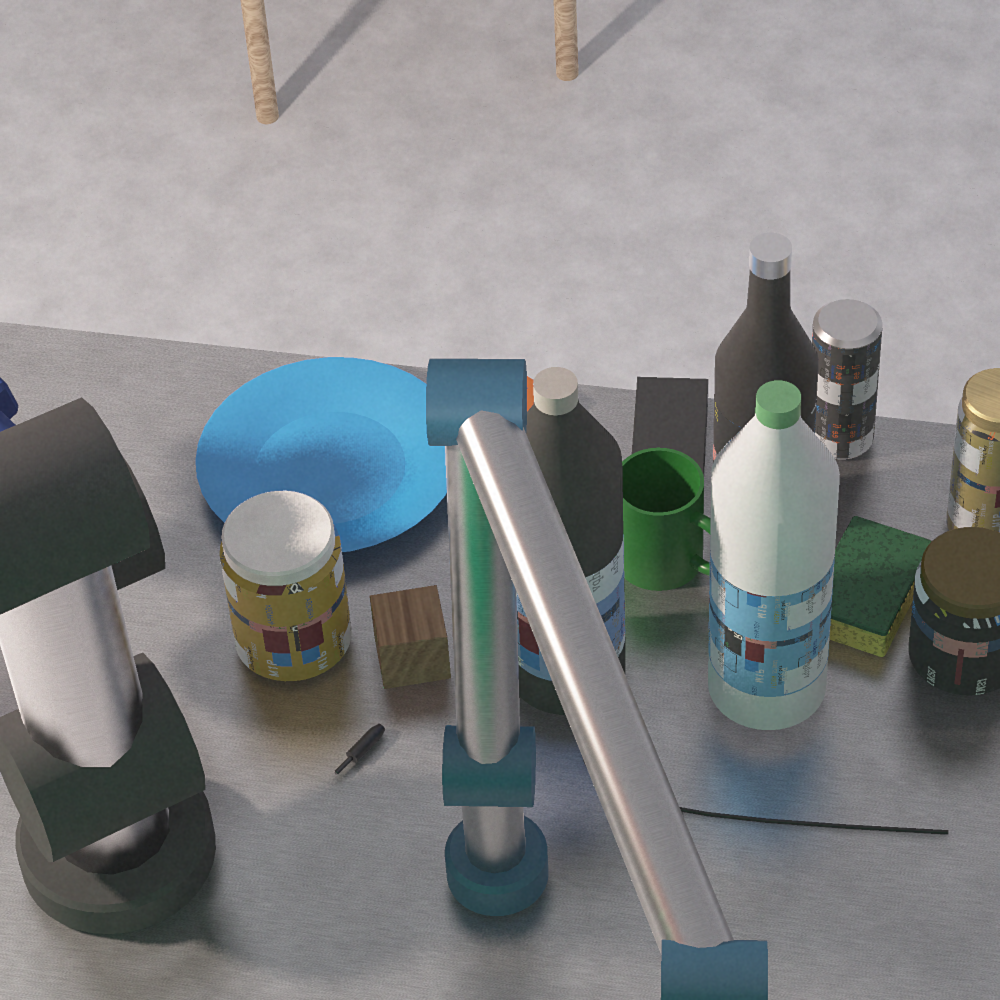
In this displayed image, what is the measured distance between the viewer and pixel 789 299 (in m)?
2.13

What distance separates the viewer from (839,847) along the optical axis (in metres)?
2.12

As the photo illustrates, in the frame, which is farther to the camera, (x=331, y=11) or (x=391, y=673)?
(x=331, y=11)

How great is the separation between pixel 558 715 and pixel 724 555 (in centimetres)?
21.6

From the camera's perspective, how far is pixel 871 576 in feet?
7.37

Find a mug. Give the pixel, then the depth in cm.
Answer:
(663, 519), 222.6 cm

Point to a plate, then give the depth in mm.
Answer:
[327,446], 2396 mm

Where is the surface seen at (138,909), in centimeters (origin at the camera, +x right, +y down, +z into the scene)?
(-25.2, 28.6, 208.2)

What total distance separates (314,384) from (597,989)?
24.05 inches

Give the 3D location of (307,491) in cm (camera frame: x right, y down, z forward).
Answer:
(-15.3, -0.7, 236.5)

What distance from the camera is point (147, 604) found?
2.30m

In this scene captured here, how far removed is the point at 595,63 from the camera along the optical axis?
12.346ft

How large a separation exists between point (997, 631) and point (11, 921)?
73.4 centimetres

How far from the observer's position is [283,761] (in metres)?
2.20

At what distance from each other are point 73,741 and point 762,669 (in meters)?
0.50

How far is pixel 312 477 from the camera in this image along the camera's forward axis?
2375 millimetres

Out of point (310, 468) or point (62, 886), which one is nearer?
point (62, 886)

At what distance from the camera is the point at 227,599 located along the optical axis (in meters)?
2.21

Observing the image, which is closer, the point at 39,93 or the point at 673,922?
the point at 673,922
